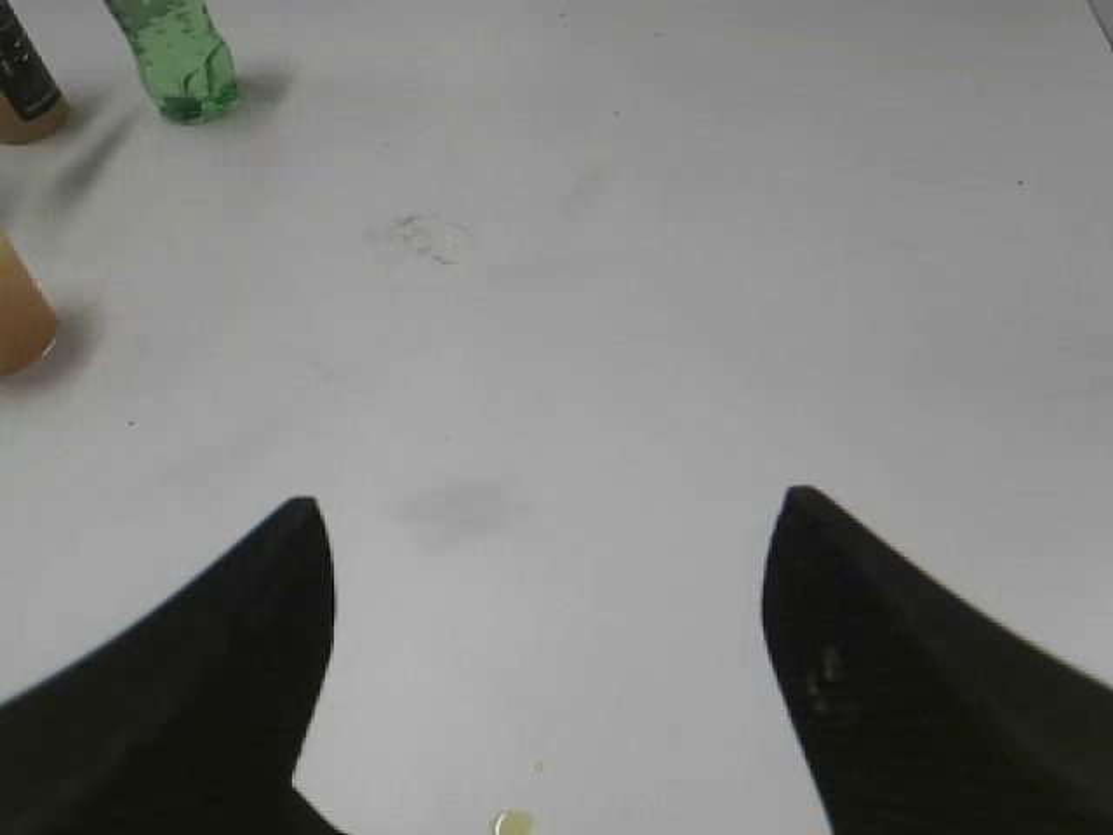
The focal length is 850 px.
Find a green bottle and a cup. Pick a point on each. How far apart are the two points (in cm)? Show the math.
Green bottle: at (183, 56), depth ≈ 54.6 cm
Cup: at (28, 322), depth ≈ 43.5 cm
Difference in the image plane ≈ 17.9 cm
Depth difference = 54.6 - 43.5 = 11.1 cm
Straight-line distance = √(difference in the image plane² + depth difference²) = √(17.9² + 11.1²) = 21.1 cm
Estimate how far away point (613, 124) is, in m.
0.540
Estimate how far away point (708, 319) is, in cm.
43.4
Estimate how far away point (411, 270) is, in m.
0.471
